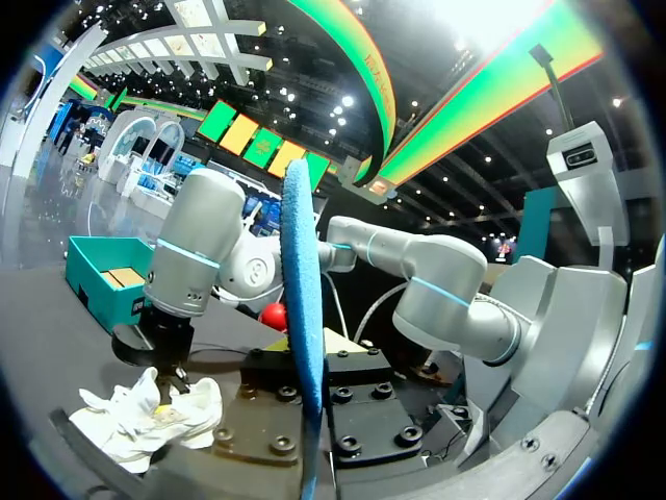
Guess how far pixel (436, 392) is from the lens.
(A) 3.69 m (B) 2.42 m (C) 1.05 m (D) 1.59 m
(B)
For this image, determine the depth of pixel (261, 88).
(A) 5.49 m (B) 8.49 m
(A)
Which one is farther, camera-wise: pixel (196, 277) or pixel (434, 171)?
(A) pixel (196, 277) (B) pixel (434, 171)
(B)
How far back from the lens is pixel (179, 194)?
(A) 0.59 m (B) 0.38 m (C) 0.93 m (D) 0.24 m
(D)
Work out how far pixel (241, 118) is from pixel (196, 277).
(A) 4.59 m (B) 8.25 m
(B)
